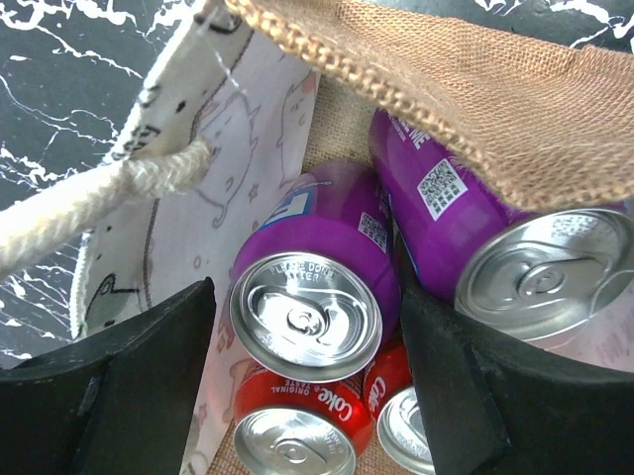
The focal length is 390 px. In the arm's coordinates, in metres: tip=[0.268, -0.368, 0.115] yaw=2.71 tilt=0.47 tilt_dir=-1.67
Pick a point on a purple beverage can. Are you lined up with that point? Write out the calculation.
Purple beverage can: pixel (315, 306)
Where the gripper would land: (305, 289)
Error right in the image ≈ 0.007 m
Error up in the image ≈ 0.004 m
Image right, in the arm's axes = (cos(yaw), sin(yaw)) = (cos(2.71), sin(2.71)) = (-0.908, 0.418)
Image up, in the arm's axes = (-sin(yaw), cos(yaw)) = (-0.418, -0.908)
Move = error right × image right + error up × image up = 0.007 × (-0.908, 0.418) + 0.004 × (-0.418, -0.908) = (-0.008, -0.001) m
New position = tip + move = (0.268, -0.368) + (-0.008, -0.001) = (0.260, -0.369) m
Distance to move = √((-0.008)² + (-0.001)²) = 0.008 m
Lined up (within 0.02 m)? 0.008 < 0.02, so yes
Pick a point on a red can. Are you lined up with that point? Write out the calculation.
Red can: pixel (295, 427)
Where the gripper would land: (305, 289)
Error right in the image ≈ -0.001 m
Error up in the image ≈ -0.059 m
Image right, in the arm's axes = (cos(yaw), sin(yaw)) = (cos(2.71), sin(2.71)) = (-0.908, 0.418)
Image up, in the arm's axes = (-sin(yaw), cos(yaw)) = (-0.418, -0.908)
Move = error right × image right + error up × image up = -0.001 × (-0.908, 0.418) + (-0.059) × (-0.418, -0.908) = (0.026, 0.053) m
New position = tip + move = (0.268, -0.368) + (0.026, 0.053) = (0.294, -0.315) m
Distance to move = √(0.026² + 0.053²) = 0.059 m
Lined up (within 0.02 m)? 0.059 ≥ 0.02, so no
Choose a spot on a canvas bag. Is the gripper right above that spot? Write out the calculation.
Canvas bag: pixel (221, 69)
Where the gripper would land: (305, 289)
Error right in the image ≈ -0.011 m
Error up in the image ≈ 0.079 m
Image right, in the arm's axes = (cos(yaw), sin(yaw)) = (cos(2.71), sin(2.71)) = (-0.908, 0.418)
Image up, in the arm's axes = (-sin(yaw), cos(yaw)) = (-0.418, -0.908)
Move = error right × image right + error up × image up = -0.011 × (-0.908, 0.418) + 0.079 × (-0.418, -0.908) = (-0.023, -0.076) m
New position = tip + move = (0.268, -0.368) + (-0.023, -0.076) = (0.245, -0.444) m
Distance to move = √((-0.023)² + (-0.076)²) = 0.079 m
Lined up (within 0.02 m)? 0.079 ≥ 0.02, so no
